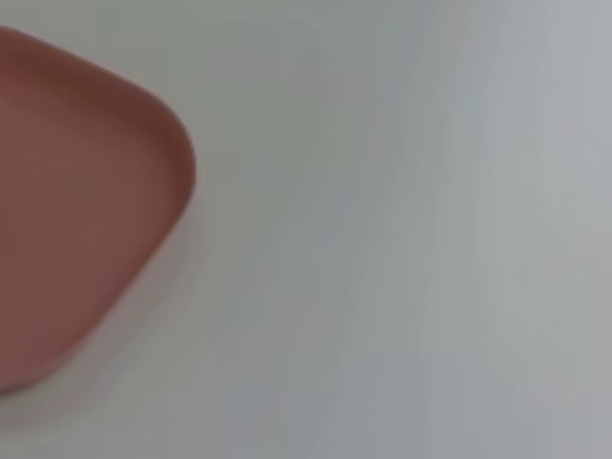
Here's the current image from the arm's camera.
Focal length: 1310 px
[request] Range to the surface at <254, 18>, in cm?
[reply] 51.3 cm
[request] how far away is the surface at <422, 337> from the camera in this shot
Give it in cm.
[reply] 43.2 cm
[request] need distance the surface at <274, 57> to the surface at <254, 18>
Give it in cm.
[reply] 2.2 cm
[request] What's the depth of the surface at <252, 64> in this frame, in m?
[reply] 0.499 m
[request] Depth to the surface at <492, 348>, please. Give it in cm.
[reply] 43.0 cm
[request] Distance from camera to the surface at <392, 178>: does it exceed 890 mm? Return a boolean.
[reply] False
